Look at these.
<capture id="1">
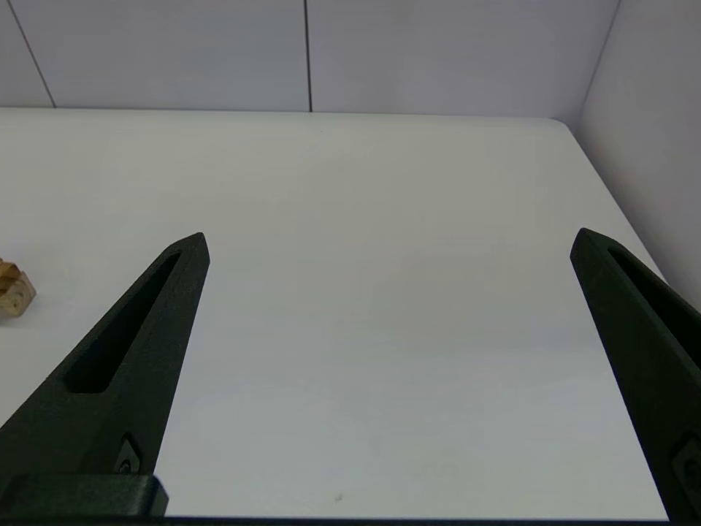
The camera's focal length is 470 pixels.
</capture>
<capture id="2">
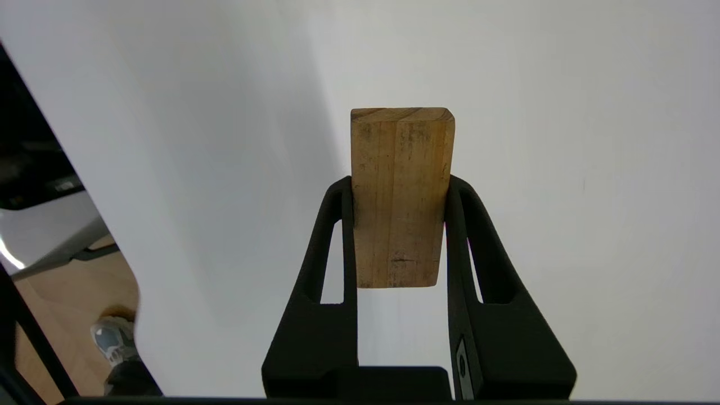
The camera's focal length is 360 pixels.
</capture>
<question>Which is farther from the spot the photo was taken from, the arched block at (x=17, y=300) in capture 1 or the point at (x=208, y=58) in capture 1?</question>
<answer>The point at (x=208, y=58) in capture 1</answer>
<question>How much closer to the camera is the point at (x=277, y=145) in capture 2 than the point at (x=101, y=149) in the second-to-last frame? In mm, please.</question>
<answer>341 millimeters</answer>
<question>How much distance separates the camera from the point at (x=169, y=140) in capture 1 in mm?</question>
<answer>692 millimeters</answer>
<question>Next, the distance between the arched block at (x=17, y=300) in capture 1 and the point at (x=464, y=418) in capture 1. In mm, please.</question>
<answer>403 millimeters</answer>
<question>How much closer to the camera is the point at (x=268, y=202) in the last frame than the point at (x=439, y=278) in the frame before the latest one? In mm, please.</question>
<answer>129 millimeters</answer>
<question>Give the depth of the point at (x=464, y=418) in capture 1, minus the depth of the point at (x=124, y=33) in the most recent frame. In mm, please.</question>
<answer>74 millimeters</answer>
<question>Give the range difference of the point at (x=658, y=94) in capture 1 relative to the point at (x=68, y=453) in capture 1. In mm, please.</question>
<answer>503 millimeters</answer>
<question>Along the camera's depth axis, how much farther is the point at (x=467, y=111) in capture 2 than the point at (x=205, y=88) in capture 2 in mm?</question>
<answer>56 millimeters</answer>
